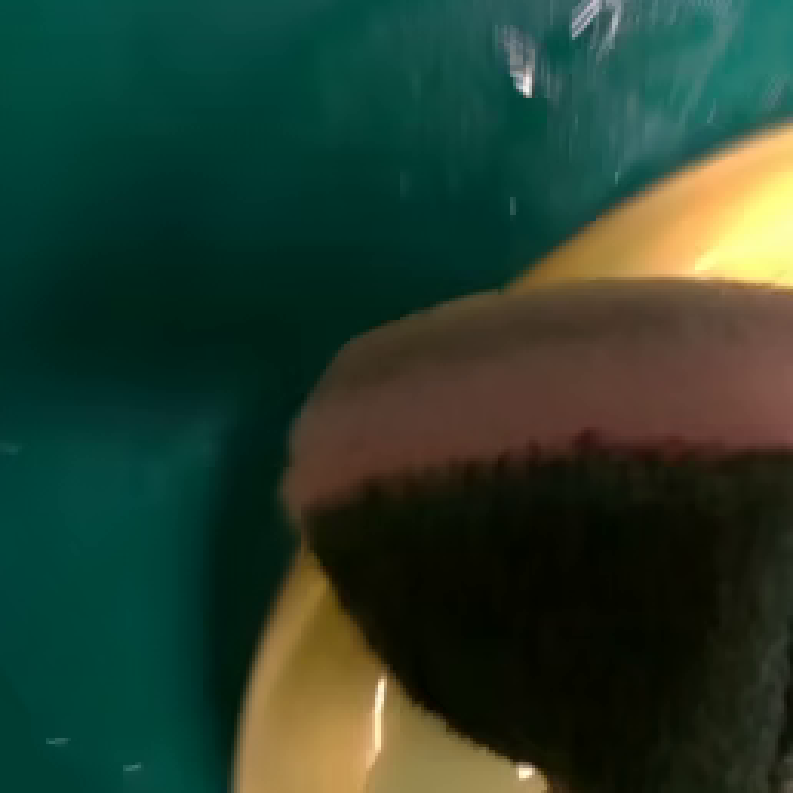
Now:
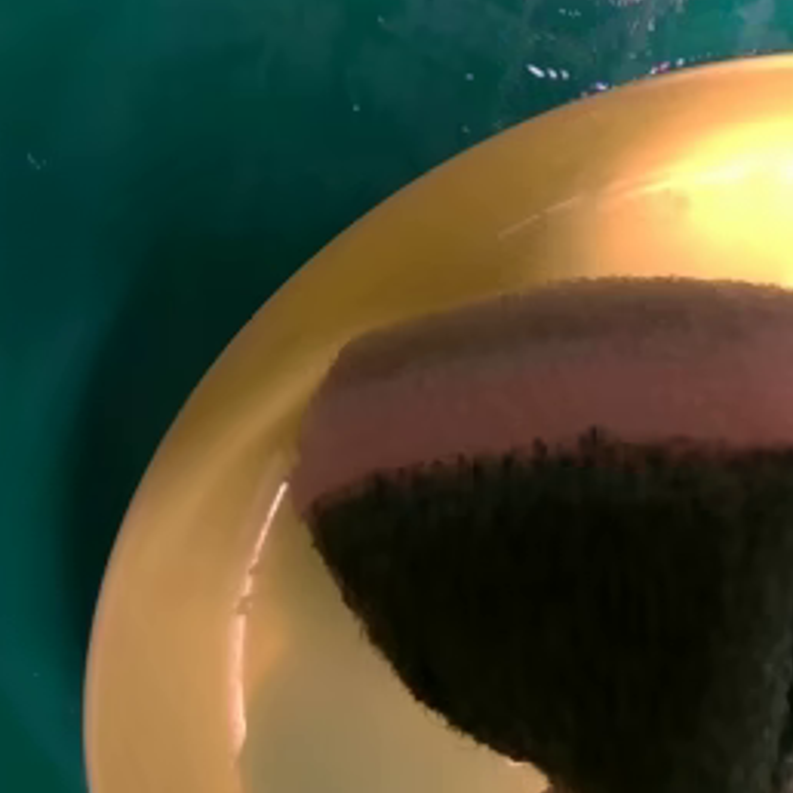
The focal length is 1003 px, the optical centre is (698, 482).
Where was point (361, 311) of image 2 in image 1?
hidden
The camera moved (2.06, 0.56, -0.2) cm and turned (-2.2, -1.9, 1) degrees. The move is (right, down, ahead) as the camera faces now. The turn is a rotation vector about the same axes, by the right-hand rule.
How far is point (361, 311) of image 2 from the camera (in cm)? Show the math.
Match in image 1: hidden, so can't triangulate
Depth ≈ 12.3 cm
